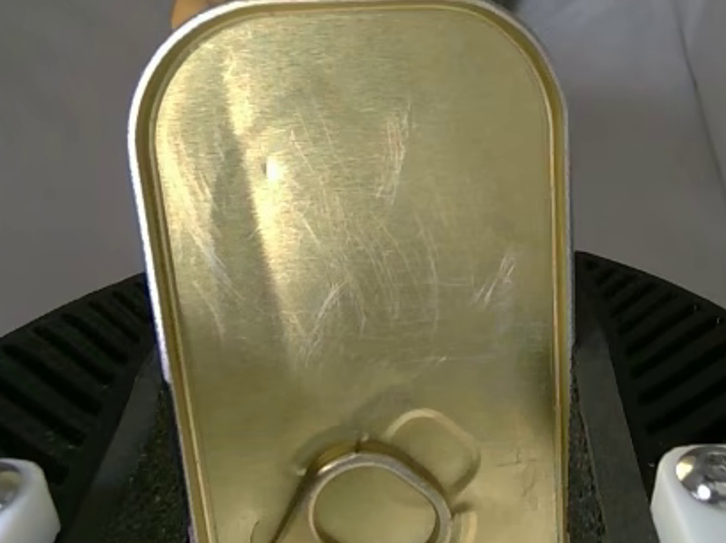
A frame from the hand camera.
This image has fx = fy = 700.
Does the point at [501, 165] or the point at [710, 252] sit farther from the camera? The more distant is the point at [710, 252].
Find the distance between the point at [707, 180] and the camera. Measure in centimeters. 26.6 centimetres or so.
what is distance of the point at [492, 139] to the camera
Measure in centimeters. Estimated at 8.8 centimetres.
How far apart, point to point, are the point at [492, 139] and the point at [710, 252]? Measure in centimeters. It comes to 20.7 centimetres.
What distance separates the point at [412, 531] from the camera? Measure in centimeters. The camera is 9.6 centimetres from the point at [412, 531].
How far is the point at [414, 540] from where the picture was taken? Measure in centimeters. Maybe 9.6 centimetres.
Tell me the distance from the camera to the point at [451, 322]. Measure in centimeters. 9.2 centimetres or so.
